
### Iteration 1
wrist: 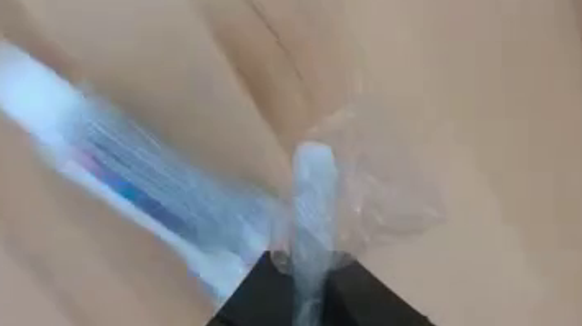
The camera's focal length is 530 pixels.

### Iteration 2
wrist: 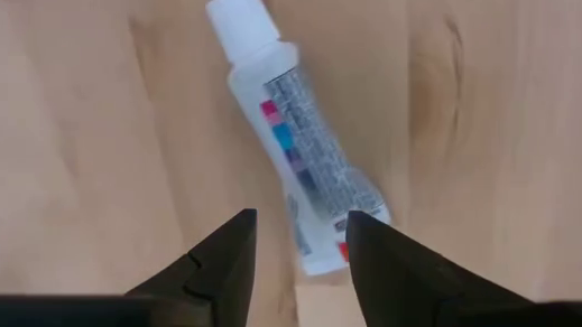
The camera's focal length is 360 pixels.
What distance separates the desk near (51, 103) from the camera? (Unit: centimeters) It's about 14.1cm away.
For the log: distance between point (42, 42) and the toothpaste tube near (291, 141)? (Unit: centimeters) That's roughly 10.3cm.
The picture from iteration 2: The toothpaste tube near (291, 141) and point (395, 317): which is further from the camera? the toothpaste tube near (291, 141)
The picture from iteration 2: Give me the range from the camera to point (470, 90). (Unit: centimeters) 11.8cm or so.
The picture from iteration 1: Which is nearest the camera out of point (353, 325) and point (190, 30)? That's point (353, 325).
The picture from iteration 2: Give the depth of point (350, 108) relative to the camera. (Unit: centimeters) Somewhere near 12.5cm.
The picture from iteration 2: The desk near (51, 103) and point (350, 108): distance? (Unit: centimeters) Looks like 11.7cm.
